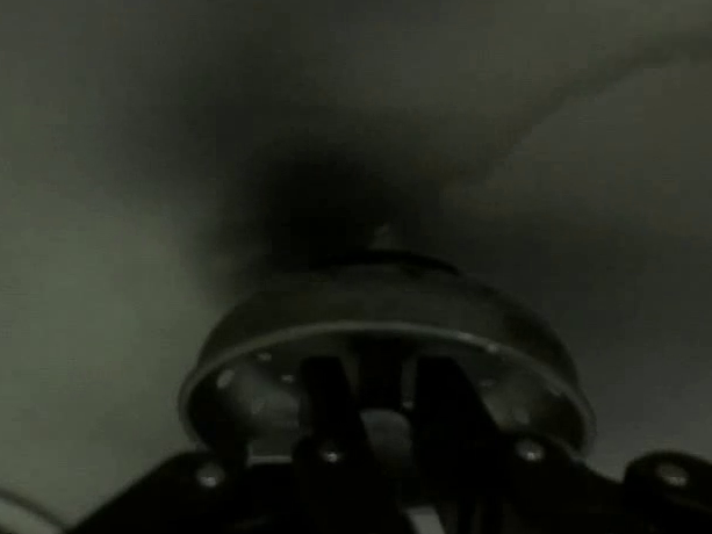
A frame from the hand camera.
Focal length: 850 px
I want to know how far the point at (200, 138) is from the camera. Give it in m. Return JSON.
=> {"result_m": 0.205}
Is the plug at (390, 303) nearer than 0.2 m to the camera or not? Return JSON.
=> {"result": true}
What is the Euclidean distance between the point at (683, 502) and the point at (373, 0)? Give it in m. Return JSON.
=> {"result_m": 0.129}
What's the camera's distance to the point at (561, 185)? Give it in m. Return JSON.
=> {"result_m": 0.227}
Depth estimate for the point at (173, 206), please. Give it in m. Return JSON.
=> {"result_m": 0.210}
